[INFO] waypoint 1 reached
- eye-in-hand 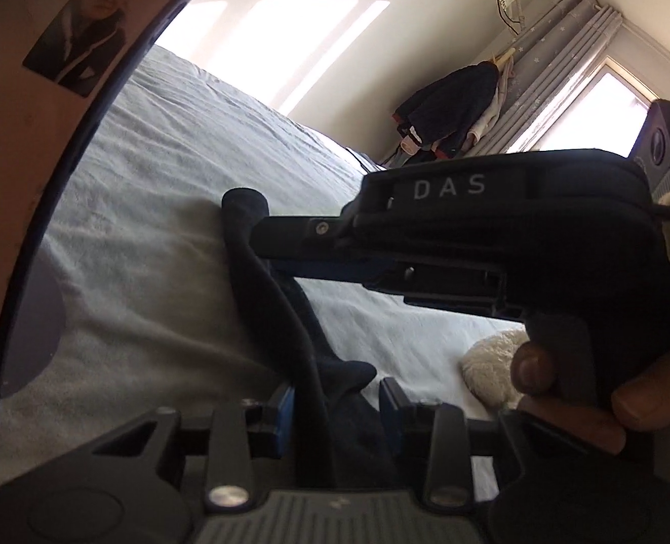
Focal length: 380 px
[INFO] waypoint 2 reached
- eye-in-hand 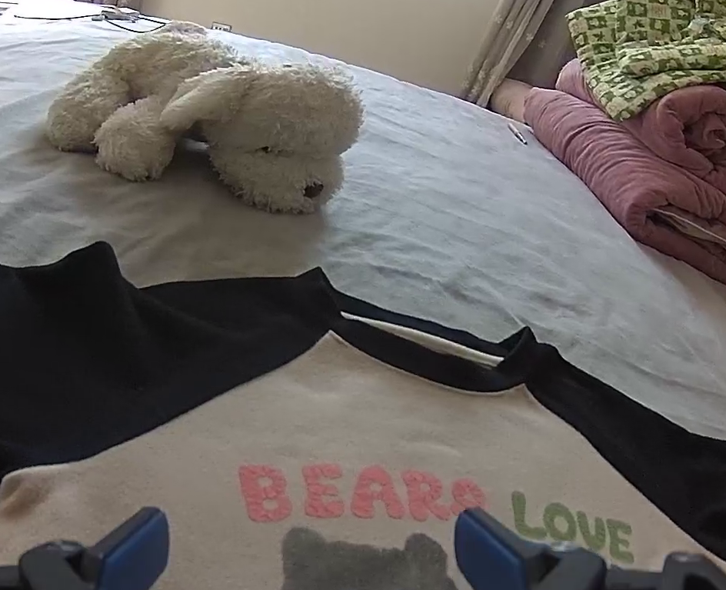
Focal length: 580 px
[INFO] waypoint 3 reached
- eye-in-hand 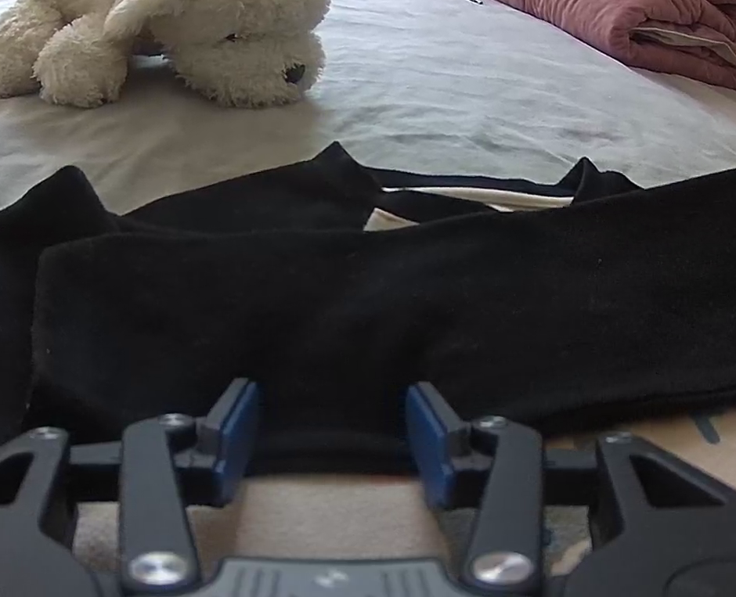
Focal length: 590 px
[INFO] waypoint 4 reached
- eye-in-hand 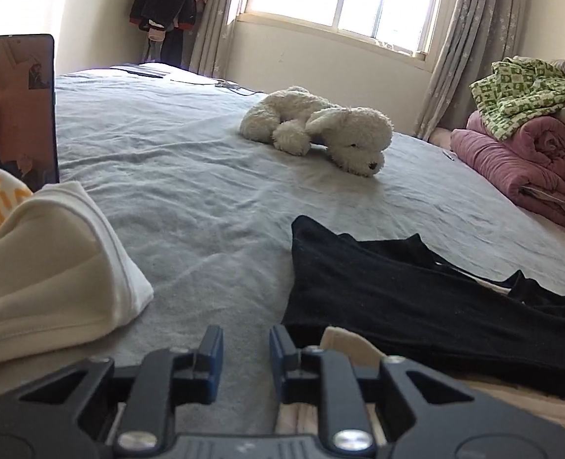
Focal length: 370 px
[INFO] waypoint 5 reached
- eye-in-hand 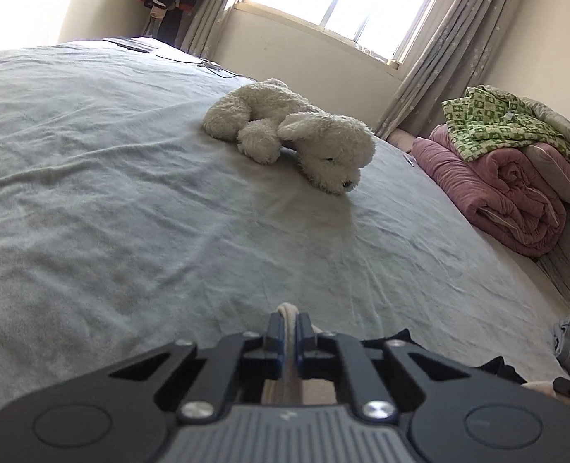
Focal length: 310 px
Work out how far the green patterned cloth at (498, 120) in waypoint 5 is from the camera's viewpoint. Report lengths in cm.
90.3 cm
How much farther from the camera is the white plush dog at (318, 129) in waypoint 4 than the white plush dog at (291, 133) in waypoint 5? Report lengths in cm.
18.0 cm
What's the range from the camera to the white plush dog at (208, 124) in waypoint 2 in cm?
41.8 cm
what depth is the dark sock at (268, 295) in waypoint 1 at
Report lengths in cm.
20.1 cm
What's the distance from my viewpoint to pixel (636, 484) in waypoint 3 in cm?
7.9 cm
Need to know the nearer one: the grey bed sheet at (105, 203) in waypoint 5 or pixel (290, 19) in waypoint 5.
the grey bed sheet at (105, 203) in waypoint 5
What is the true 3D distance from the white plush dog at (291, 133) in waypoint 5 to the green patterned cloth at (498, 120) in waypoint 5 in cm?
97.1 cm
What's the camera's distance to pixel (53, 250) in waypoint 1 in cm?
14.1 cm
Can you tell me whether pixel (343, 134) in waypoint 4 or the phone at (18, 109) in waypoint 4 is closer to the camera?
the phone at (18, 109) in waypoint 4
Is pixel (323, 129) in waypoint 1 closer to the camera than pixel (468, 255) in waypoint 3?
no
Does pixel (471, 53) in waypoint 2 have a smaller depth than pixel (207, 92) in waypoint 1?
no
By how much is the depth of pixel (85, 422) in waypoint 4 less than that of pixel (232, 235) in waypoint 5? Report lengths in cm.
20.0 cm
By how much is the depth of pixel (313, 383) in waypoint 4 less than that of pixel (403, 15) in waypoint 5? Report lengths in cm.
184.2 cm
